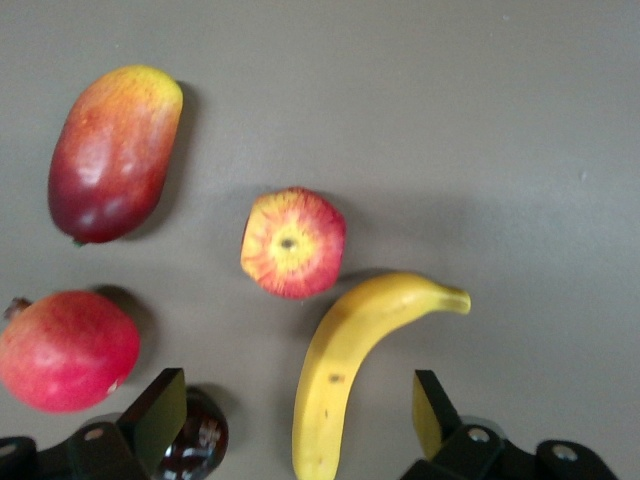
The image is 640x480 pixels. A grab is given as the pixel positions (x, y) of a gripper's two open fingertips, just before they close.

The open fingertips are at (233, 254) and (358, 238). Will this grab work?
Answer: Yes

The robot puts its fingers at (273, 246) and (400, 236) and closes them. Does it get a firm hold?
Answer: No

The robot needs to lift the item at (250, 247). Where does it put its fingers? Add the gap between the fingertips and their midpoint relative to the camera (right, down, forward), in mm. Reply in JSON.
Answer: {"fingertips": [[235, 214], [355, 264]], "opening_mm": 86, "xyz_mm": [-18, -3, 257]}

